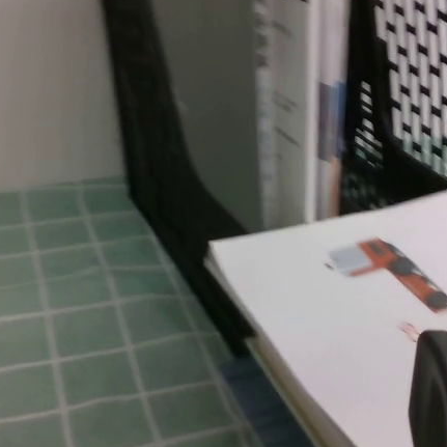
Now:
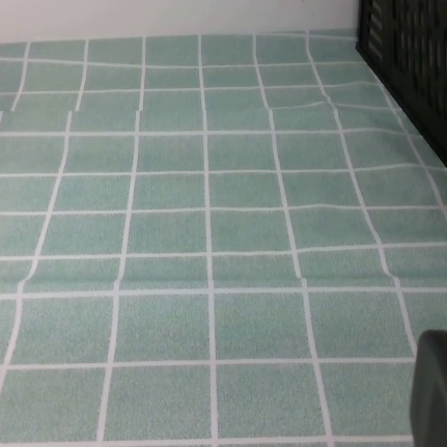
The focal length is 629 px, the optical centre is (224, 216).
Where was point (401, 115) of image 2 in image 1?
[174, 273]
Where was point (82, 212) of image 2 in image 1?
out of view
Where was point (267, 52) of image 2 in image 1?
[37, 208]
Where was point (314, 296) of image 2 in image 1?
out of view
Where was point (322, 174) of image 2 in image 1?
[100, 358]
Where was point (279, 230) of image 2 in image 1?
[57, 440]
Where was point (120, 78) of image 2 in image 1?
out of view
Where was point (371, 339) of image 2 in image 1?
out of view
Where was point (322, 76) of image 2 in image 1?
[95, 231]
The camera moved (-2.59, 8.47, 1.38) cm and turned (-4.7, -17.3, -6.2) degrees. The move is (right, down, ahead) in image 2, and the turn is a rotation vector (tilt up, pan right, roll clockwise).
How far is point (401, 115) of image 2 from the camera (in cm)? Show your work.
Same point in image 1: (174, 273)
Lens distortion: small
With the camera's turn undone = (174, 273) rotated by (4.7, 17.3, 6.2) degrees = (363, 226)
Disparity in y = 226 − 115 = 111 px
Pixels from centre = 226 − 216 = 10 px
Depth = (focal length × move down − pixels from centre × move ahead) / disparity = (629 × 8.47 − 10 × 1.38) / 111 = (5327.63 − 13.8) / 111 = 5313.83 / 111 = 47.9 cm
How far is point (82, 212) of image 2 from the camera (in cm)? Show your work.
Same point in image 1: out of view, so can't triangulate
Depth by eye ≈ 38.9 cm
